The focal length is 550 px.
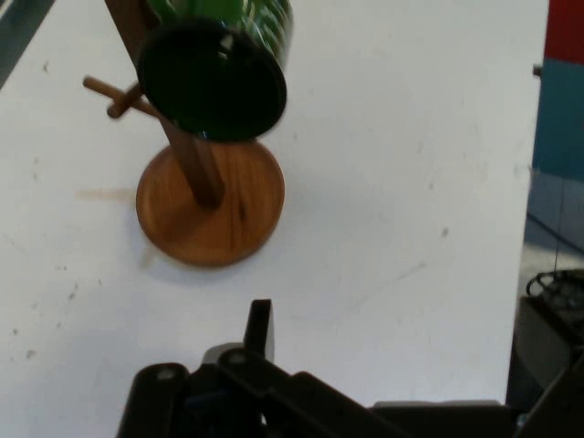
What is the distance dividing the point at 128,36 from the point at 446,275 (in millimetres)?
338

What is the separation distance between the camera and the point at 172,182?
22.37 inches

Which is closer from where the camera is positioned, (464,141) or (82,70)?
(464,141)

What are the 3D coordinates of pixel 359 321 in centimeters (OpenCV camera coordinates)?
(6.0, 9.3, 49.7)

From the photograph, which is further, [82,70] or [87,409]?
[82,70]

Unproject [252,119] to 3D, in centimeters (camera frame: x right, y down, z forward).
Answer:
(-2.6, -6.4, 35.6)

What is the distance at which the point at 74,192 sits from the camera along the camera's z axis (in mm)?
591

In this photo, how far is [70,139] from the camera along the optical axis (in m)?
0.628

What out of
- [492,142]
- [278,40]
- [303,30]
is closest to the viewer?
[278,40]

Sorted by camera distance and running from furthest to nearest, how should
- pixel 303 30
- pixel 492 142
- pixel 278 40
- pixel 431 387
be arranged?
pixel 303 30, pixel 492 142, pixel 431 387, pixel 278 40

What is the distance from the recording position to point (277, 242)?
53.9 centimetres

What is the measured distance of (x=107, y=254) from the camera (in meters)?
0.551

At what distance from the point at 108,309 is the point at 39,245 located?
0.111 m

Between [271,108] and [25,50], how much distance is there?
51.4 centimetres

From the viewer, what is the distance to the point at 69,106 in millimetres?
650

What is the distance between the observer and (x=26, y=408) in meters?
0.485

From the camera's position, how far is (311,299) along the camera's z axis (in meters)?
0.509

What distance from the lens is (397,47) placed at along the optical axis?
646mm

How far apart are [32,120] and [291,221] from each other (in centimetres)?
33.5

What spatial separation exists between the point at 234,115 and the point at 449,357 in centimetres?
28.0

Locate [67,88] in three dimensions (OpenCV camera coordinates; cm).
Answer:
(-26.8, -15.4, 66.4)

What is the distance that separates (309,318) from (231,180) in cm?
16.7
